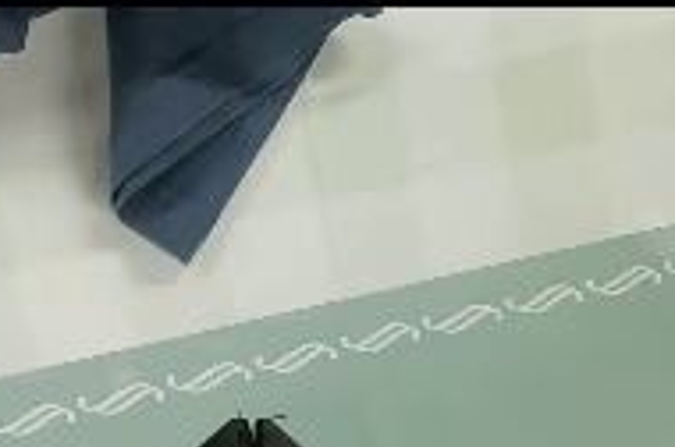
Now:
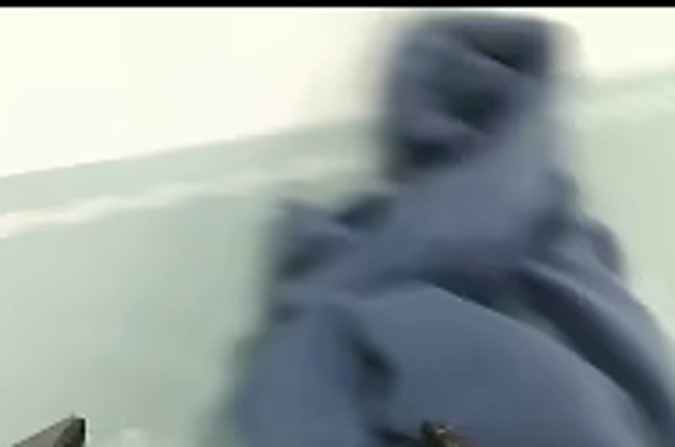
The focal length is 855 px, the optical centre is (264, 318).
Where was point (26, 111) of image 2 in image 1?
[397, 235]
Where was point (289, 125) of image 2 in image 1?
[663, 222]
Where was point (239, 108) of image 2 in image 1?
[610, 209]
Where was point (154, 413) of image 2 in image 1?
out of view
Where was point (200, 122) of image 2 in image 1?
[568, 228]
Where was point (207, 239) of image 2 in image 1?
[572, 348]
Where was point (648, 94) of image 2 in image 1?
out of view
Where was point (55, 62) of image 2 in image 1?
[424, 183]
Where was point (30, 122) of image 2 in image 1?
[401, 245]
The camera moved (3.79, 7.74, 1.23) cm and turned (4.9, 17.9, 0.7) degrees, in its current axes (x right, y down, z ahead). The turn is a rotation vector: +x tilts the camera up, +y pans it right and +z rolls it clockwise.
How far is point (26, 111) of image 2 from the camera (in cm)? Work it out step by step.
Same point in image 1: (397, 235)
Lens distortion: small
With the camera's turn undone = (397, 235) rotated by (-4.9, -17.9, -0.7) degrees = (127, 309)
Parallax in y = 309 - 111 = 198 px
Pixels from centre = 309 - 318 = -9 px
Depth = (focal length * move down - pixels from centre * move ahead) / parallax = (855 * 7.74 - (-9) * 1.23) / 198 = (6617.7 - (-11.07)) / 198 = 6628.77 / 198 = 33.5 cm
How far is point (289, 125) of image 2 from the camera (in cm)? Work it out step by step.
Same point in image 1: (663, 222)
Lens distortion: small
With the camera's turn undone = (663, 222) rotated by (-4.9, -17.9, -0.7) degrees = (369, 298)
Parallax in y = 298 - 125 = 173 px
Pixels from centre = 298 - 318 = -20 px
Depth = (focal length * move down - pixels from centre * move ahead) / parallax = (855 * 7.74 - (-20) * 1.23) / 173 = (6617.7 - (-24.6)) / 173 = 6642.3 / 173 = 38.4 cm
